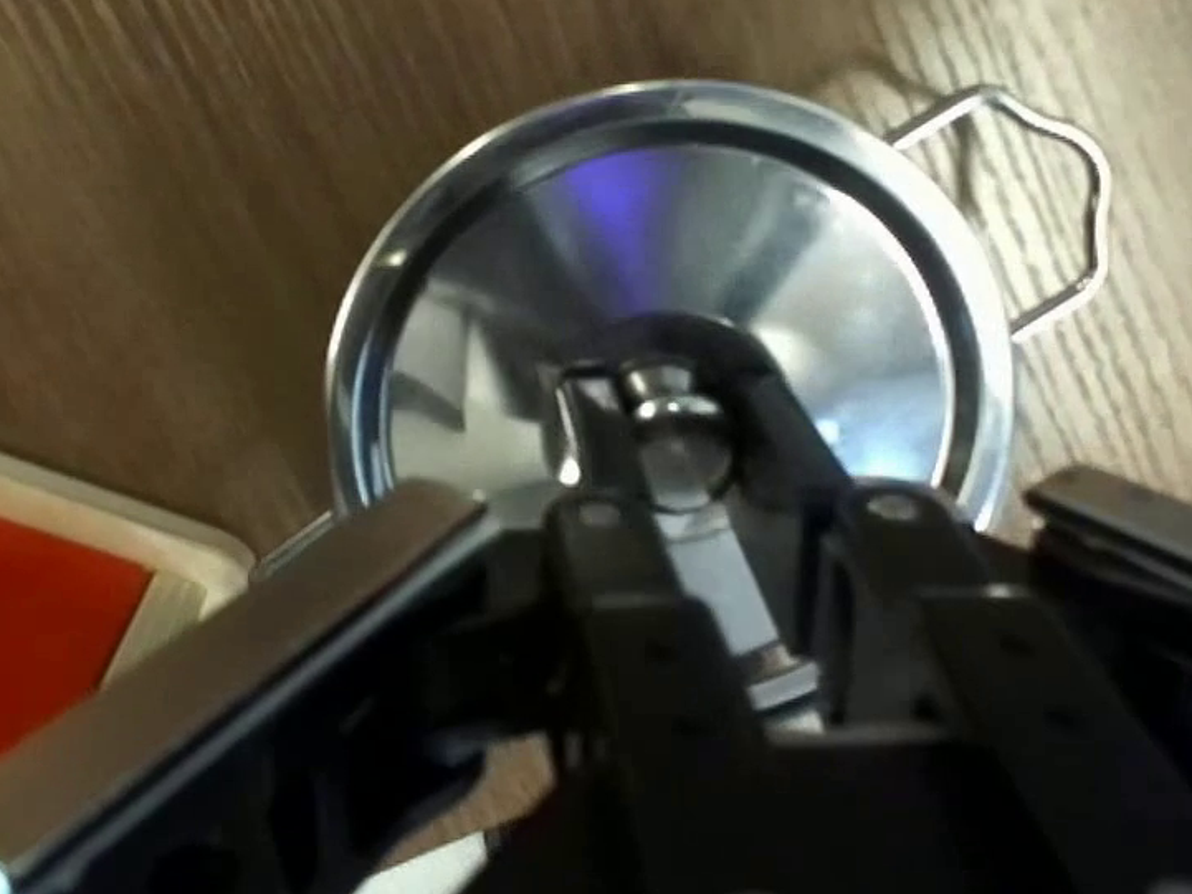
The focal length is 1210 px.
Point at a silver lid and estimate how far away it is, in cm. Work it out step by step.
Location: (703, 200)
Edge pixels: (346, 300), (999, 302)
Size in pixels = sqrt((999 - 346)^2 + (302 - 300)^2) = 653 px
True size: about 10.1 cm
Depth = focal length * true size / size in pixels = 1210 * 10.1 / 653 = 18.7 cm
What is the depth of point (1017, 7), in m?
0.199
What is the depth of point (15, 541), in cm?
21.2
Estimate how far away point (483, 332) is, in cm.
19.1
